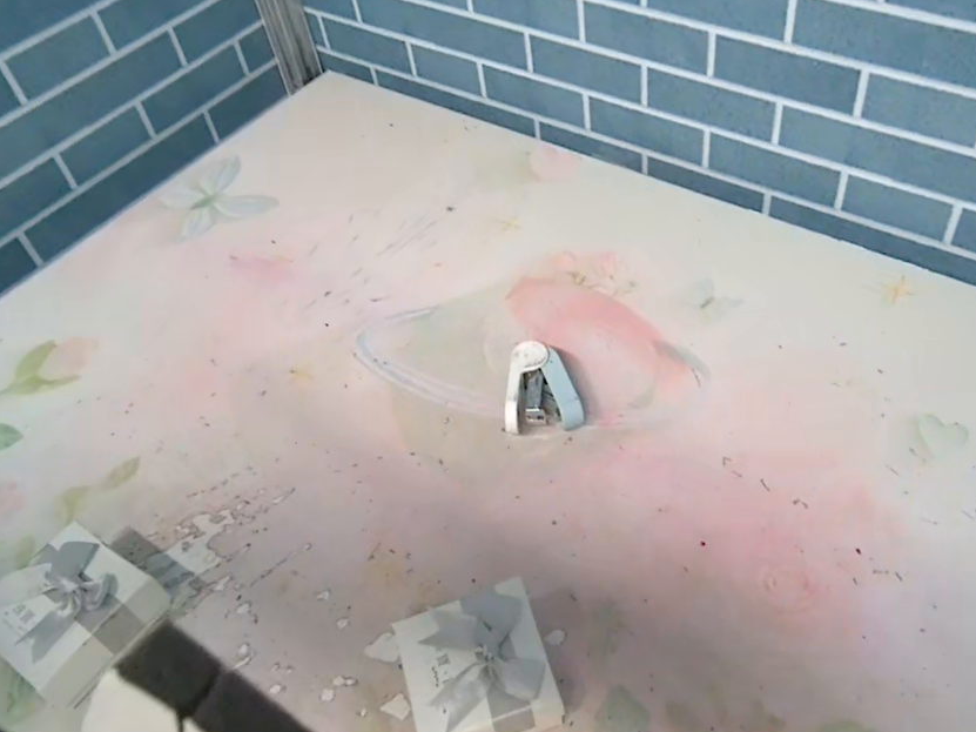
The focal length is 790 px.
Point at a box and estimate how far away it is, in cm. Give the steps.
Location: (475, 659)
Edges: (408, 697), (545, 654)
Apparent size = sqrt((545 - 408)^2 + (697 - 654)^2) = 144 px
True size ≈ 7.4 cm
Depth = focal length * true size / apparent size = 790 * 7.4 / 144 = 40.6 cm
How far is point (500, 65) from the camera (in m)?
0.778
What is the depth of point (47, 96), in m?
0.705
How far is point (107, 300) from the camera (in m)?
0.667
